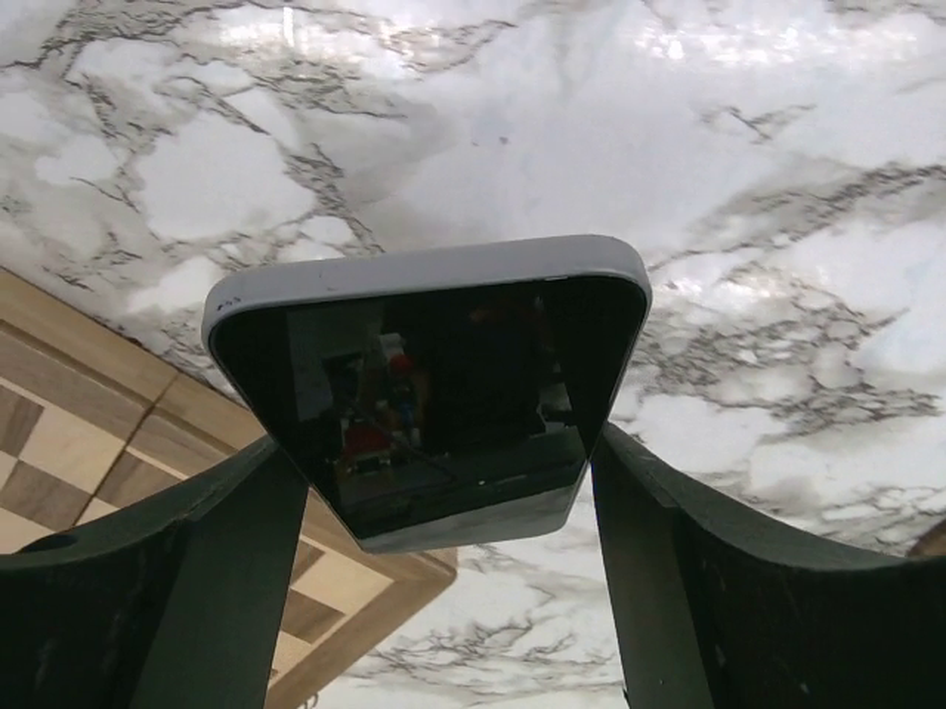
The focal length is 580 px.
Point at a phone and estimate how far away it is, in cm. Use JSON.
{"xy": [435, 384], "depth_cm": 10.7}
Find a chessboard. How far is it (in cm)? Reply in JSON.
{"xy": [107, 427], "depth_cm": 21.0}
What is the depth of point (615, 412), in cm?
23.9
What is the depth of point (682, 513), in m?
0.086
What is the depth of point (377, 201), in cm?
19.3
